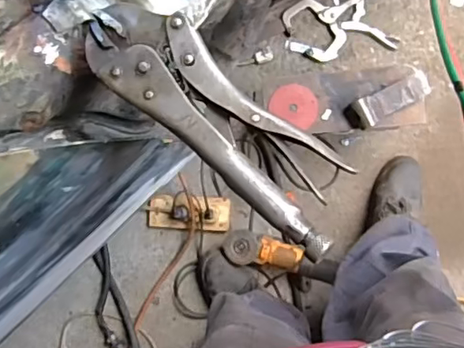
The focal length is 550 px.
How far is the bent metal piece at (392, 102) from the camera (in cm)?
109.5
